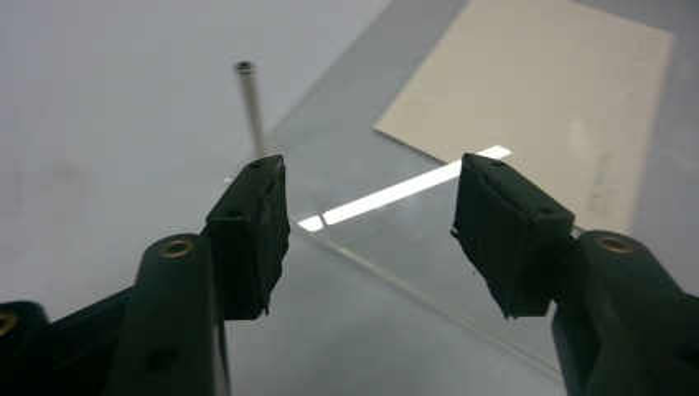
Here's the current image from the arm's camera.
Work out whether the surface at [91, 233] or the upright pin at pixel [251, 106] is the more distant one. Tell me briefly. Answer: Farther: the upright pin at pixel [251, 106]
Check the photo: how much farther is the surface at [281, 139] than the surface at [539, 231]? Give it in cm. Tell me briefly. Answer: 11.6 centimeters, approximately.
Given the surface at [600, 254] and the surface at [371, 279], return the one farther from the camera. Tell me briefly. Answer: The more distant is the surface at [371, 279].
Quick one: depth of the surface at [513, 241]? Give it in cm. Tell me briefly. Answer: It's about 8.2 centimeters away.
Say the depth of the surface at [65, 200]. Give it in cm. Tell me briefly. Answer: 17.0 centimeters.
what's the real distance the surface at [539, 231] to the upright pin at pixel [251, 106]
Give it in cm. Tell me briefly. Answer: It comes to 17.0 centimeters.
